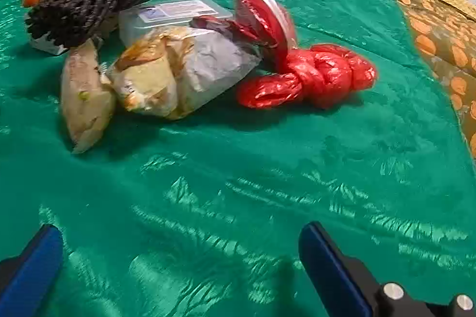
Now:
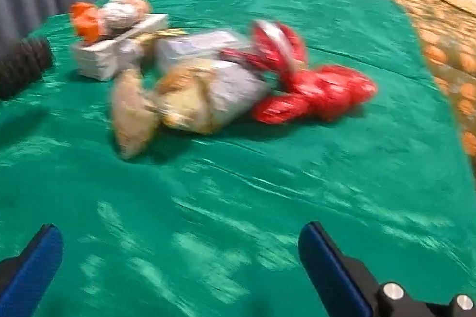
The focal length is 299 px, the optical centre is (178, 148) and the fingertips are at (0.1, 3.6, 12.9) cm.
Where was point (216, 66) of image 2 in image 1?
[192, 35]
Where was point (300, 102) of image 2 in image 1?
[292, 84]
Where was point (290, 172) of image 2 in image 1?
[282, 172]
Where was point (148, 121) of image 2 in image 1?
[104, 103]
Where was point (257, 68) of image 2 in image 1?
[243, 38]
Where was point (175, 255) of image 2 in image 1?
[138, 287]
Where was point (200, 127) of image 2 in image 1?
[169, 111]
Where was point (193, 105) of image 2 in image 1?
[161, 83]
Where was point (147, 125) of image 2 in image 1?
[102, 109]
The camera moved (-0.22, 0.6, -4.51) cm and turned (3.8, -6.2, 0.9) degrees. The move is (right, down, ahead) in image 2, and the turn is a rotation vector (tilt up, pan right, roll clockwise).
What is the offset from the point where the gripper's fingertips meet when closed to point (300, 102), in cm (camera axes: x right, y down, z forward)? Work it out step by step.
Same point in image 1: (292, 84)
Lens distortion: small
With the camera's turn undone = (292, 84) rotated by (-3.8, 6.2, -0.9) degrees = (328, 100)
Parallax in x = 328 - 300 = 28 px
Pixels from centre = 328 - 178 = 150 px
Depth = (focal length × move right - pixels from centre × move ahead) / parallax = (299 × (-0.22) - 150 × (-4.51)) / 28 = (-65.78 - (-676.5)) / 28 = 610.72 / 28 = 21.8 cm
Right of the camera ≈ 9.5 cm
Down from the camera ≈ -3.6 cm
From the fingertips = (right, down, depth) - fingertips = (9.5, -3.6, 21.8) - (0.1, 3.6, 12.9) = (9.4, -7.2, 8.9) cm
Between the fingers? no
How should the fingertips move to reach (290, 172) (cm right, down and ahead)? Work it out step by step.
Same point in image 1: (282, 172)
Lens distortion: small
With the camera's turn undone = (282, 172) rotated by (-3.8, 6.2, -0.9) degrees = (321, 192)
Parallax in x = 321 - 290 = 31 px
Pixels from centre = 321 - 178 = 143 px
Depth = (focal length × move right - pixels from centre × move ahead) / parallax = (299 × (-0.22) - 143 × (-4.51)) / 31 = (-65.78 - (-644.93)) / 31 = 579.15 / 31 = 18.7 cm
Right of the camera ≈ 7.4 cm
Down from the camera ≈ 1.5 cm
From the fingertips = (right, down, depth) - fingertips = (7.4, 1.5, 18.7) - (0.1, 3.6, 12.9) = (7.3, -2.1, 5.8) cm
Between the fingers? no
